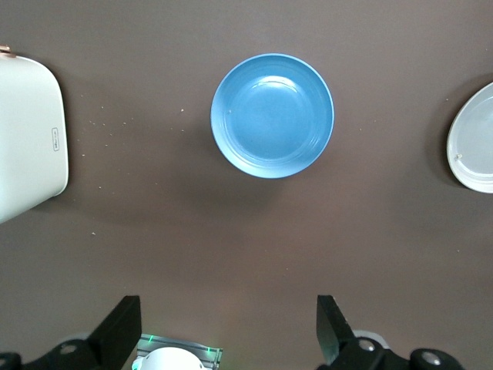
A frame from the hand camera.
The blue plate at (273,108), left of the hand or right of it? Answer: Relative to the end effector, the blue plate at (273,108) falls on the right.
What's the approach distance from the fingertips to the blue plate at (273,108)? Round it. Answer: Along the gripper's pointing direction, the blue plate at (273,108) lies ahead of the fingertips by 14 inches.
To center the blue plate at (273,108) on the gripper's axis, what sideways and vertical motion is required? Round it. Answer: The in-plane displacement from the gripper axis to the blue plate at (273,108) amounts to 2 inches to the right and 6 inches up.
